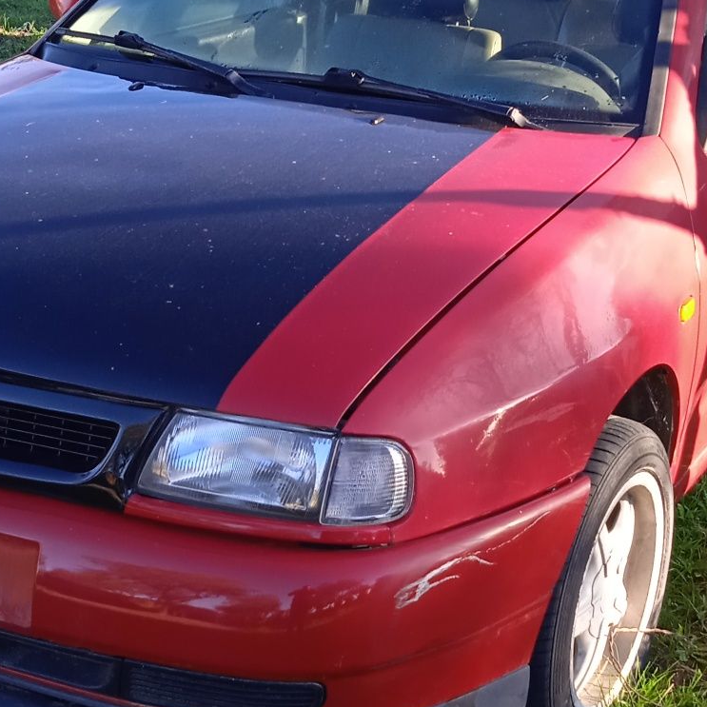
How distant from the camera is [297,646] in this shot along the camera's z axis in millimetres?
2019

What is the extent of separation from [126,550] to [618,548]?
118 centimetres

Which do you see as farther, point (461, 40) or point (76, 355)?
point (461, 40)

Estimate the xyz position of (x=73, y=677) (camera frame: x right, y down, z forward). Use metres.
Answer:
(-0.44, 0.51, 2.15)

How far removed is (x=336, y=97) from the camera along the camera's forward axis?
3053mm

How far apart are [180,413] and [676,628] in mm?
1641

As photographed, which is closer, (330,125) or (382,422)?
(382,422)

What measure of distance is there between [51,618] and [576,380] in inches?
38.3

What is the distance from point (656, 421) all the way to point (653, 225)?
43cm

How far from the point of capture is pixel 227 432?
6.75 feet

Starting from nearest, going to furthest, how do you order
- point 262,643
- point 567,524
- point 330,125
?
point 262,643 < point 567,524 < point 330,125

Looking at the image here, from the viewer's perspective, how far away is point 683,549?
3547 millimetres

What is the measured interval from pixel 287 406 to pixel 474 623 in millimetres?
490

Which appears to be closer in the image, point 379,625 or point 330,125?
point 379,625

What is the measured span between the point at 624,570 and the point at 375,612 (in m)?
1.01

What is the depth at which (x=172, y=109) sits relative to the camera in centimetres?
296

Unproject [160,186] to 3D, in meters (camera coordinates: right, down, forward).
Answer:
(-0.36, -0.31, 2.57)

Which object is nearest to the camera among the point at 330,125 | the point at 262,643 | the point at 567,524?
the point at 262,643

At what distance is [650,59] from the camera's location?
10.0ft

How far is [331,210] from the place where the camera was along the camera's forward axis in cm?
248

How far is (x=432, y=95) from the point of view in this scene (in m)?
3.02

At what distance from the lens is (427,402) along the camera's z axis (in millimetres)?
2123

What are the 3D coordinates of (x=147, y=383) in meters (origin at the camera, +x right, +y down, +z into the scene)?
(-0.31, 0.05, 2.09)
